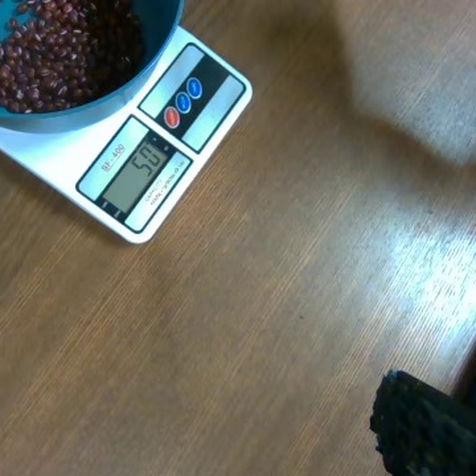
Relative to the jaws, the side-to-side position of the scale located at column 122, row 164 is 42 millimetres left.
Moving straight along its axis, the tool tip reaches the level of the scale located at column 122, row 164 after 223 millimetres.
